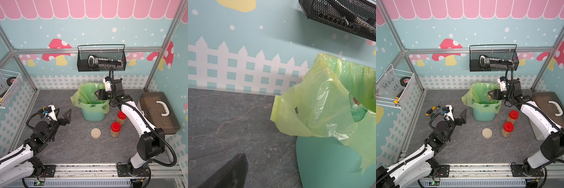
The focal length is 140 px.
**Question:** Less than 1200 mm between the lens and the spot at pixel x=250, y=119?
1. Yes
2. No
**Answer:** 1

**Question:** Tell me how far into the scene the spot at pixel x=192, y=23 sits, measured from the camera.
1. 2079 mm
2. 229 mm
3. 997 mm
4. 478 mm
**Answer:** 4

**Question:** From the camera, how far is the spot at pixel x=335, y=126?
1. 352 mm
2. 179 mm
**Answer:** 2

**Question:** Please tell me the depth of the spot at pixel x=192, y=108 as seen from the camera.
1. 299 mm
2. 188 mm
3. 475 mm
4. 754 mm
**Answer:** 3

**Question:** Judging from the image, how far is the spot at pixel x=218, y=36 from the spot at pixel x=290, y=156?
1. 210 mm
2. 105 mm
3. 418 mm
4. 834 mm
**Answer:** 3

**Question:** The spot at pixel x=218, y=36: more than 1100 mm from the lens or not?
1. No
2. Yes
**Answer:** 1

**Question:** depth from camera for the spot at pixel x=290, y=156
1. 664 mm
2. 399 mm
**Answer:** 2

